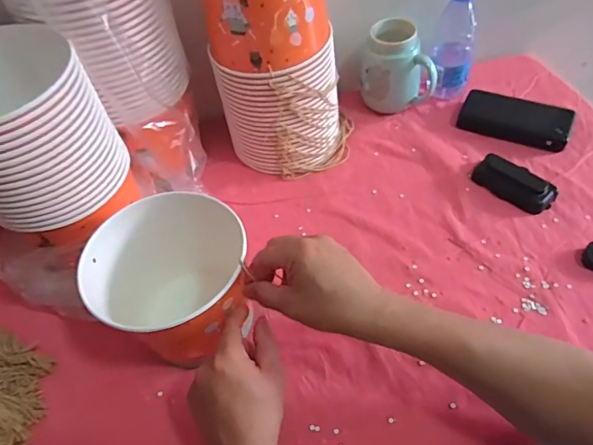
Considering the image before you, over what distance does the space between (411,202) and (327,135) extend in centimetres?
16.6

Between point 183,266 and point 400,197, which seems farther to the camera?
point 400,197

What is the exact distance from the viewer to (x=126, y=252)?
0.489 m

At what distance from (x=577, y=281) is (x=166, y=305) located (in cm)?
48.9

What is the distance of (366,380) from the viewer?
0.475 meters

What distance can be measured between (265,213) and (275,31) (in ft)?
0.748

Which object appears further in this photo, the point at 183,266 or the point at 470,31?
the point at 470,31

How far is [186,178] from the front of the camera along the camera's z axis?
2.041 ft

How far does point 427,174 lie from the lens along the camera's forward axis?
66.0cm

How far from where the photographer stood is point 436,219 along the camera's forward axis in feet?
1.991

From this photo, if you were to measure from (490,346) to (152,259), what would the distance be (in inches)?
14.14

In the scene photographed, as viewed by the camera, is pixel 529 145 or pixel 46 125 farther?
pixel 529 145

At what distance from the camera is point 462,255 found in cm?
56.4

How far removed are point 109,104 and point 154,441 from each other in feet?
1.197

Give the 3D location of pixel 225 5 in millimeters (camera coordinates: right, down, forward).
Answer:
(-77, -233, 533)

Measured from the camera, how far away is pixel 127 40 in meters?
0.505

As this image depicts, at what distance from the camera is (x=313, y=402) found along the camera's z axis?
462 mm

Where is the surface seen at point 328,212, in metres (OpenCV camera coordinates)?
(0.046, -0.010, 0.630)

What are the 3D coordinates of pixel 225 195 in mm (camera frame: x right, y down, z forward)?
(-103, -35, 671)

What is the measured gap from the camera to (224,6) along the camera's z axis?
1.752 ft

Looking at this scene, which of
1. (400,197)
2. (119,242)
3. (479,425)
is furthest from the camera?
(400,197)

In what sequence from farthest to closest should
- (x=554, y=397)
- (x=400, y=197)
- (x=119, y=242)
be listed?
1. (x=400, y=197)
2. (x=119, y=242)
3. (x=554, y=397)

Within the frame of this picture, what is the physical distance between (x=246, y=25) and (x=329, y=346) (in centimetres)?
37.7
